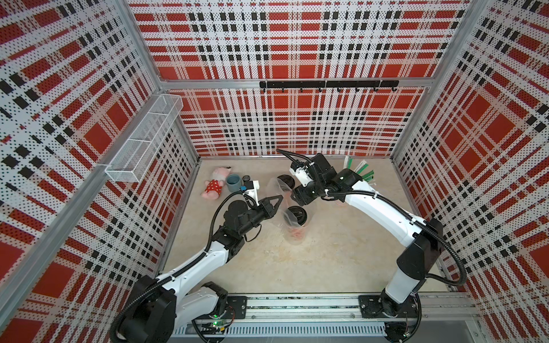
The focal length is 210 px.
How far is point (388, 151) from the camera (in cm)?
124.1
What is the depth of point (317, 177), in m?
0.62
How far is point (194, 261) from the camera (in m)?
0.51
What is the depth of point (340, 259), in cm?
86.3
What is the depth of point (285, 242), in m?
0.91
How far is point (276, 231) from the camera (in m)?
0.94
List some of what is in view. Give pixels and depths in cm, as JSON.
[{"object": "pink plush pig toy", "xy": [213, 190], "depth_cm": 100.9}, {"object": "teal ceramic cup", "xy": [232, 179], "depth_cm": 105.7}]
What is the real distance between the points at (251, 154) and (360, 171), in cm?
65.8
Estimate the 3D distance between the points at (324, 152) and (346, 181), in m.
0.75
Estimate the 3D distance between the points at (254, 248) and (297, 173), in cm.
39.8
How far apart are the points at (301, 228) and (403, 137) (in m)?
0.79
